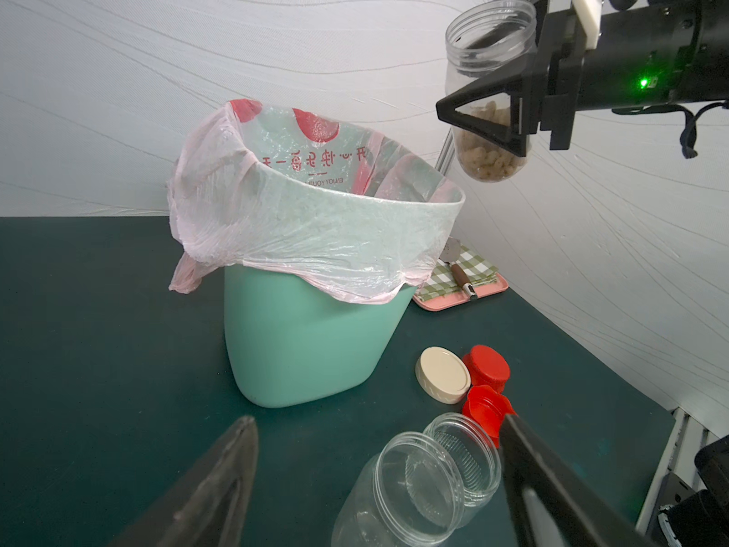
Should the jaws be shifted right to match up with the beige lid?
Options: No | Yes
Yes
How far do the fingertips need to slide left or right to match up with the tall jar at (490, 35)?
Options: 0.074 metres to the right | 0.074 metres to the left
0.074 metres to the right
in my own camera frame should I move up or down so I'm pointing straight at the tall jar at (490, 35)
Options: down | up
up
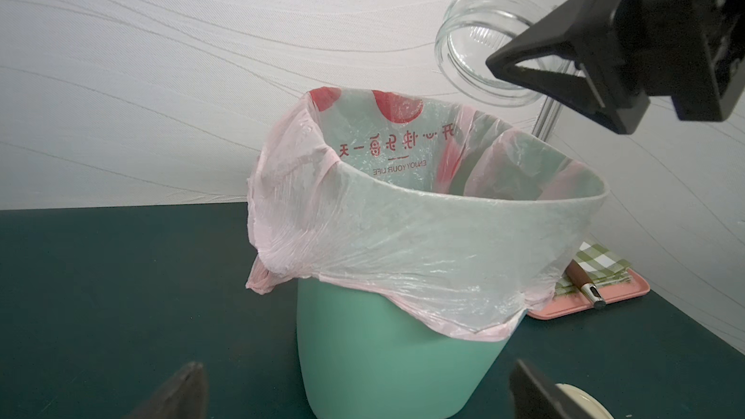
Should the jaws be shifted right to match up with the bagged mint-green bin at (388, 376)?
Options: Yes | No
Yes
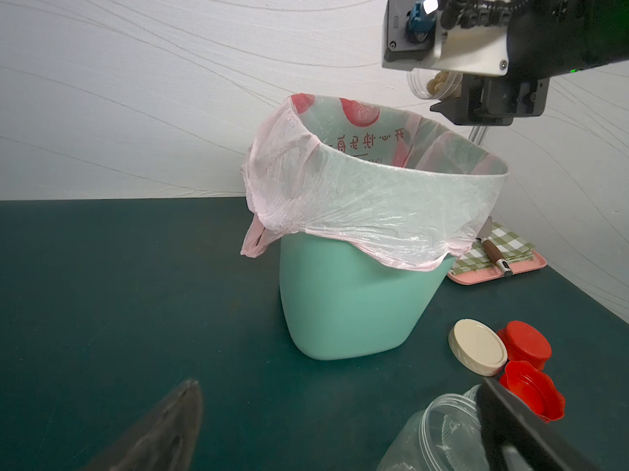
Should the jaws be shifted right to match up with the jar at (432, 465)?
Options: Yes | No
Yes
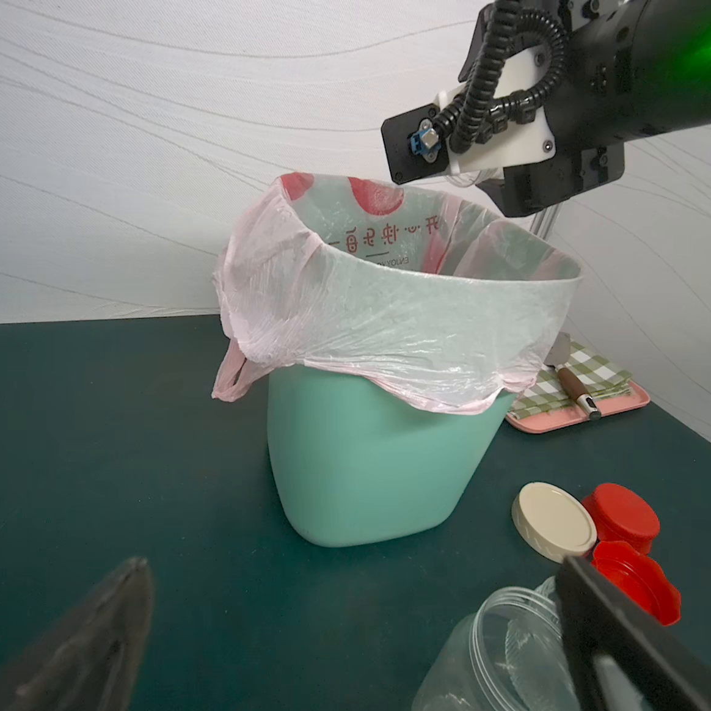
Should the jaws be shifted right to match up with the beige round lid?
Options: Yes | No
Yes
